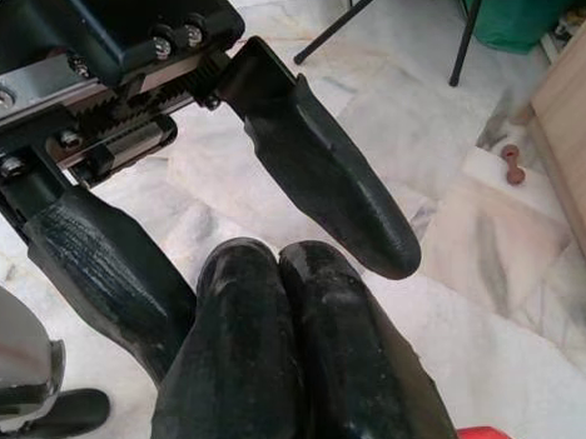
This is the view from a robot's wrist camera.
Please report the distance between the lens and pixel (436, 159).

118.4 centimeters, roughly.

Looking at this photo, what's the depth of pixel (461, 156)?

That's 120.2 centimeters.

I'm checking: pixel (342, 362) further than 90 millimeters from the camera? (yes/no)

No.

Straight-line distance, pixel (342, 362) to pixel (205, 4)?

Looks like 10.4 centimeters.

